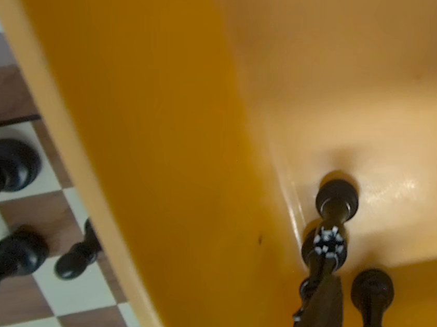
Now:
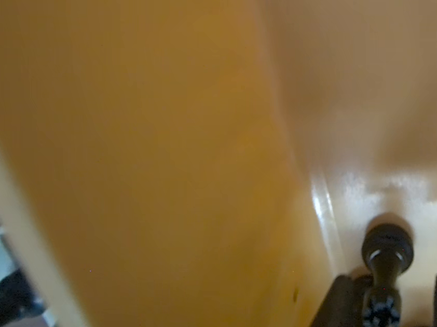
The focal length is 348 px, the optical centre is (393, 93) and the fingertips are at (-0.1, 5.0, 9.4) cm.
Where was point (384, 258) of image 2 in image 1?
[333, 204]
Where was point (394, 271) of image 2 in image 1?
[341, 215]
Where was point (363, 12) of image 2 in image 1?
[310, 7]
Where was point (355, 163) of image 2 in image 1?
[308, 132]
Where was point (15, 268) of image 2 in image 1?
[9, 233]
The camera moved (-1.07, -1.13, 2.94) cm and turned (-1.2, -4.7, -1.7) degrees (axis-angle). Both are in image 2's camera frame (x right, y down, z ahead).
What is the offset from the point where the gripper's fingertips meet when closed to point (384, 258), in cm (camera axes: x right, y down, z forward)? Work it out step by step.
Same point in image 1: (333, 204)
Lens distortion: small
Corrected for the turn = (333, 204) rotated by (1.2, 4.7, 1.7) degrees = (359, 193)
Disparity in y = 193 − 258 = -65 px
Pixels from centre = 193 − 93 = 100 px
Depth = (focal length × move down − pixels from centre × move ahead) ÷ disparity = (348 × (-1.13) − 100 × 2.94) ÷ (-65) = (-393.24 − 294) ÷ (-65) = -687.24 ÷ (-65) = 10.6 cm
Right of the camera ≈ -0.3 cm
Down from the camera ≈ 4.7 cm
Offset = (right, down, depth) − fingertips = (-0.3, 4.7, 10.6) − (-0.1, 5.0, 9.4) = (-0.2, -0.3, 1.2) cm
Between the fingers? maybe
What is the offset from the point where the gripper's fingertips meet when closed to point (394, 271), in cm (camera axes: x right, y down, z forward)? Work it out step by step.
Same point in image 1: (341, 215)
Lens distortion: small
Corrected for the turn = (341, 215) rotated by (1.2, 4.7, 1.7) degrees = (367, 205)
Disparity in y = 205 − 271 = -66 px
Pixels from centre = 205 − 93 = 112 px
Depth = (focal length × move down − pixels from centre × move ahead) ÷ disparity = (348 × (-1.13) − 112 × 2.94) ÷ (-66) = (-393.24 − 329.28) ÷ (-66) = -722.52 ÷ (-66) = 10.9 cm
Right of the camera ≈ 0.0 cm
Down from the camera ≈ 5.2 cm
Offset = (right, down, depth) − fingertips = (0.0, 5.2, 10.9) − (-0.1, 5.0, 9.4) = (0.1, 0.2, 1.5) cm
Between the fingers? maybe
